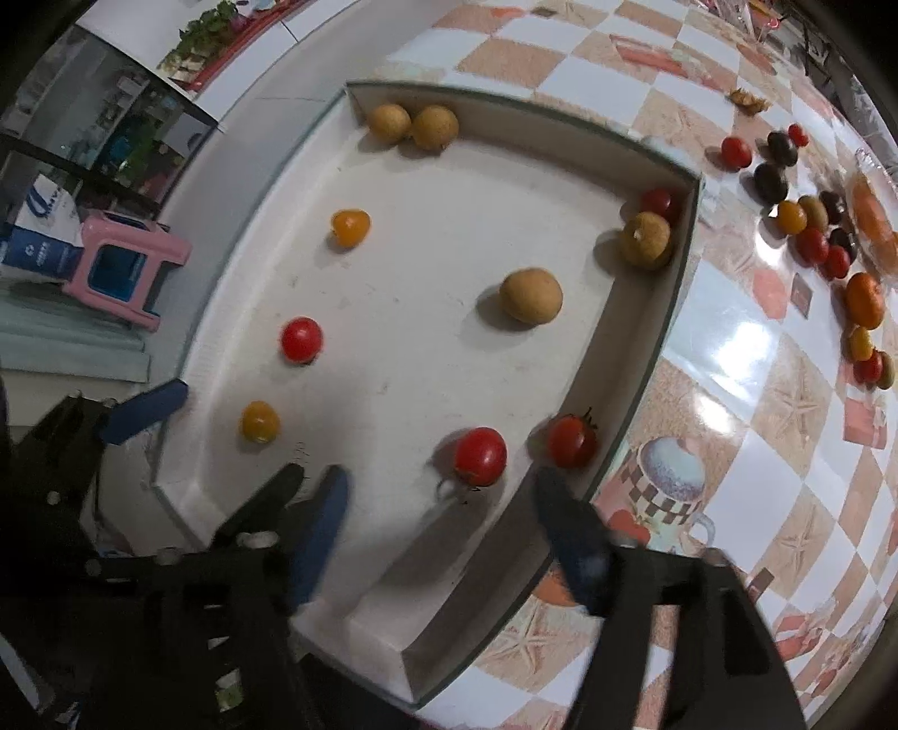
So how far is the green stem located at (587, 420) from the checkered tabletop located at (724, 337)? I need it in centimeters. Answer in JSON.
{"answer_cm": 9.3}

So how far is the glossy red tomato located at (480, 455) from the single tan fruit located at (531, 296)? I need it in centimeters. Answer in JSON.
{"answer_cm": 6.5}

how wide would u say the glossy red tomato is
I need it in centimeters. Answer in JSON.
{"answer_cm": 2.1}

